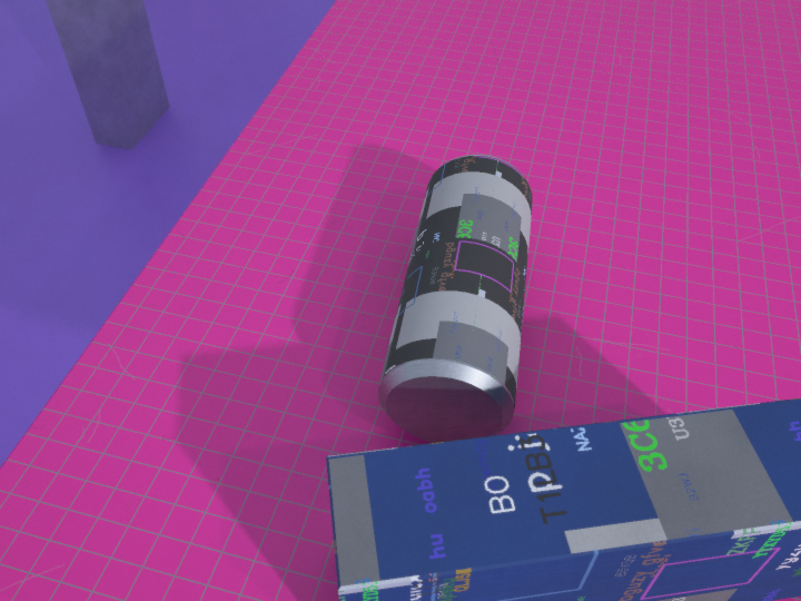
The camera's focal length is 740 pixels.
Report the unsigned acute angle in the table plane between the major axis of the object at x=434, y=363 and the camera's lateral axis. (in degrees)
roughly 80°

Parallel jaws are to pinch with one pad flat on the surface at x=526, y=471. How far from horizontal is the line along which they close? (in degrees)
roughly 90°

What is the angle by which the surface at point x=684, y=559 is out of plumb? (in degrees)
roughly 0°

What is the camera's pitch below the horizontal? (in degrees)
roughly 47°

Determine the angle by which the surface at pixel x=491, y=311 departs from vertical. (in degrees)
roughly 61°

